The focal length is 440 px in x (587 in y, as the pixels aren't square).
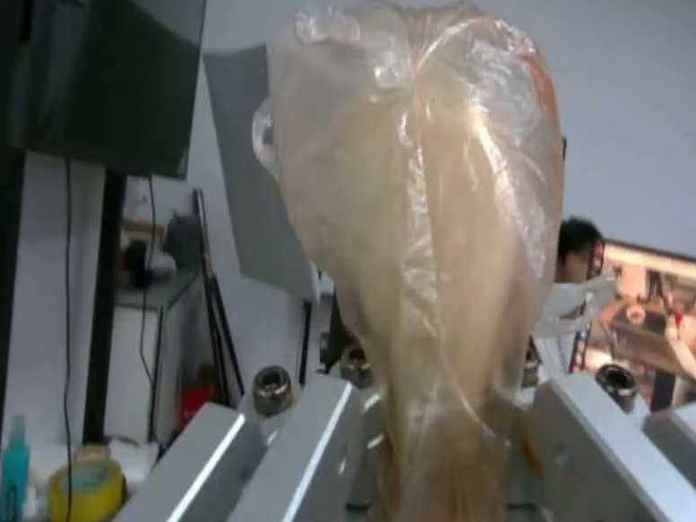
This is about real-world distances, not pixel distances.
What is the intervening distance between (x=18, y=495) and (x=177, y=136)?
2.413 feet

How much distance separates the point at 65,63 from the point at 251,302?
2089 millimetres

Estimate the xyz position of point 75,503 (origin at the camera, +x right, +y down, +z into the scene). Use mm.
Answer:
(-567, 381, 937)

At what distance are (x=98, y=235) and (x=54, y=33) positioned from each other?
0.69 metres

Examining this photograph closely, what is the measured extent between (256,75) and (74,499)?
40.10 inches

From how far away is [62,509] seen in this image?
0.94 metres

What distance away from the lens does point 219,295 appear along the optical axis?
8.571ft

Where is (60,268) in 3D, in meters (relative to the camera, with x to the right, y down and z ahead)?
(-0.679, 0.013, 1.065)

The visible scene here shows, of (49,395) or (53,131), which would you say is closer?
(53,131)

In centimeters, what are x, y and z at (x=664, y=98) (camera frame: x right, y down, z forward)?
(203.8, -78.9, 266.9)

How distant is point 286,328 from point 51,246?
1835mm

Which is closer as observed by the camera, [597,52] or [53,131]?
[53,131]

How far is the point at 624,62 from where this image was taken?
264.5 cm

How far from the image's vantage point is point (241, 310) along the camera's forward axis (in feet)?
9.01

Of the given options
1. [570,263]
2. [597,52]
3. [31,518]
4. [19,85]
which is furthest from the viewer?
[597,52]

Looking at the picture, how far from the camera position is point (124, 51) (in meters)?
0.88

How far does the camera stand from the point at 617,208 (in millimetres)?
2695

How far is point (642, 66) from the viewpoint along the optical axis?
2648 millimetres

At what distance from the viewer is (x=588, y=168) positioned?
2736 mm

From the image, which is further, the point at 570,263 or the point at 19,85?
the point at 570,263

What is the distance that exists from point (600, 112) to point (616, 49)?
311 millimetres

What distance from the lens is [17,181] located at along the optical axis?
0.69m

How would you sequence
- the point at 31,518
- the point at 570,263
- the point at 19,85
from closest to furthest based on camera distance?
the point at 19,85 → the point at 31,518 → the point at 570,263
